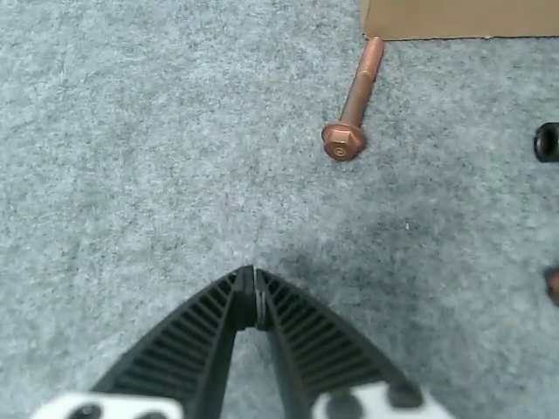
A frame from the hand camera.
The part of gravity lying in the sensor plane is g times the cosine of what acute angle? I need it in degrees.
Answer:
about 68 deg
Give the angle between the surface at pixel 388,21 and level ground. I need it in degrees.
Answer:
about 89 deg
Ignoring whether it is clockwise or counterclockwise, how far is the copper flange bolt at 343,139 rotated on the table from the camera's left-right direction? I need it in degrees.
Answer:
about 66 deg
